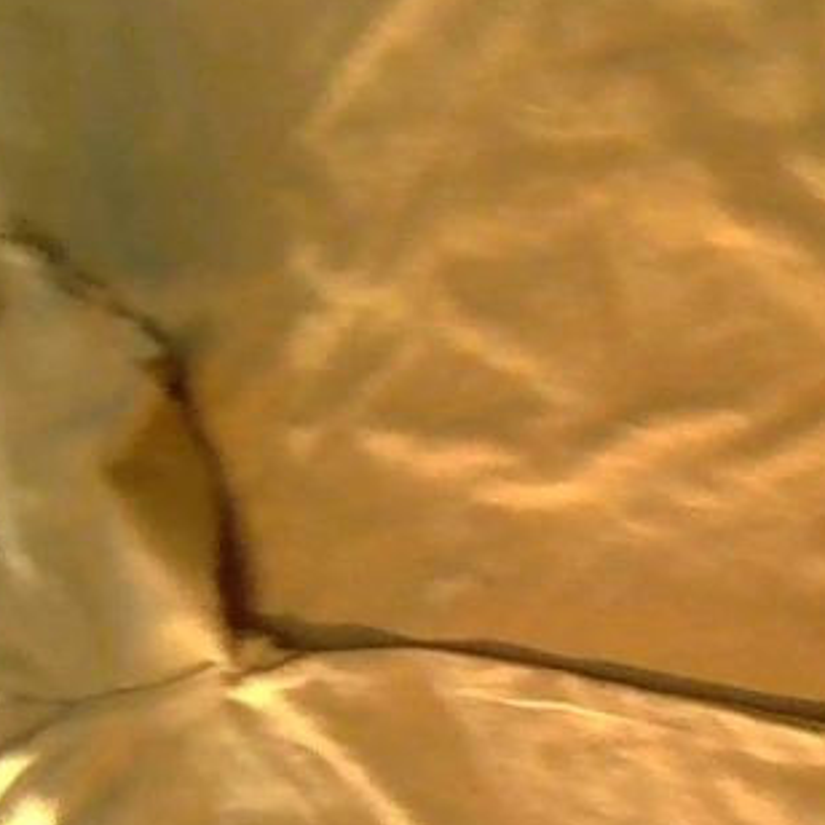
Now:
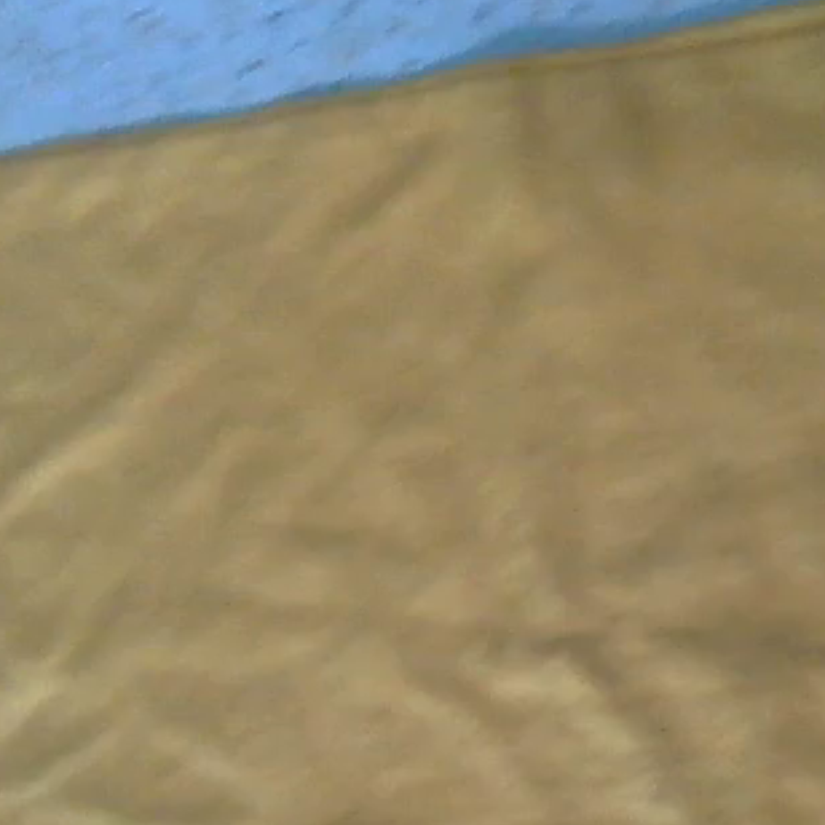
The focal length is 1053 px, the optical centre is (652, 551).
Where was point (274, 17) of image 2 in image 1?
out of view
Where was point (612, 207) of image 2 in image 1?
out of view
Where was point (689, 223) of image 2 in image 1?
out of view
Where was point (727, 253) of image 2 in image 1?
out of view
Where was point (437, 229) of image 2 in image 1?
out of view
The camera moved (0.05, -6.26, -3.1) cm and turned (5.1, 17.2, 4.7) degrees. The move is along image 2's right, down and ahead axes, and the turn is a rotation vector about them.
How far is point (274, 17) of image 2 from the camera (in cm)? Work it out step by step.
Match in image 1: out of view, so can't triangulate
Depth ~ 21.2 cm
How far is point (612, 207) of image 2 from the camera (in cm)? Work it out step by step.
Match in image 1: out of view, so can't triangulate
Depth ~ 19.5 cm
